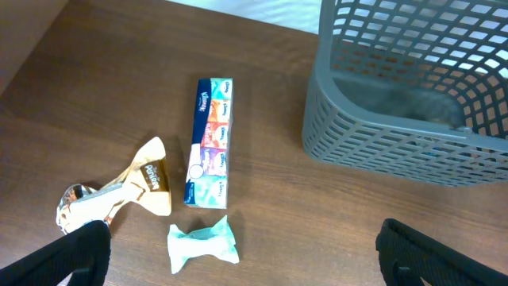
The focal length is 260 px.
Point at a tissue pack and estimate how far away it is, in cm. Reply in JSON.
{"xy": [207, 171], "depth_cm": 47.1}
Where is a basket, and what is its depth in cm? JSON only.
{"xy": [424, 46], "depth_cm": 52.1}
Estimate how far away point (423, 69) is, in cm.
56.2
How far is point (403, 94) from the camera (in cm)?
61.1
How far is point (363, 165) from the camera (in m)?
0.505
